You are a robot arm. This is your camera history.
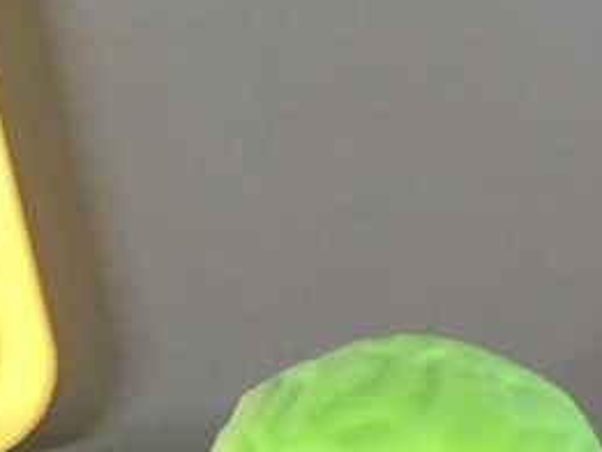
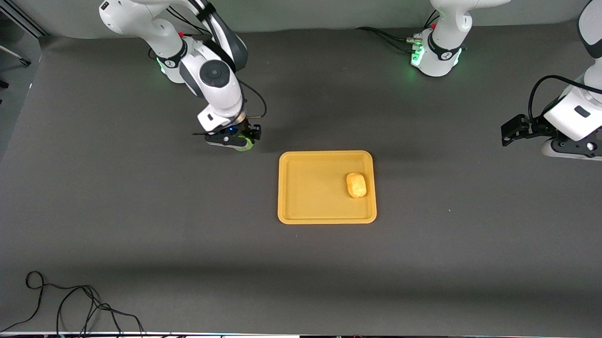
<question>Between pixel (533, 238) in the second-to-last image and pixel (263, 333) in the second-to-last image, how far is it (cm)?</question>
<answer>The distance is about 10.7 centimeters.</answer>
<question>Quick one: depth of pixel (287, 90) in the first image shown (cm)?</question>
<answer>That's 32.7 centimeters.</answer>
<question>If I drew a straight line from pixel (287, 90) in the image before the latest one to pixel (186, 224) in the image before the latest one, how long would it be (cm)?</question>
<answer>Close to 6.1 centimeters.</answer>
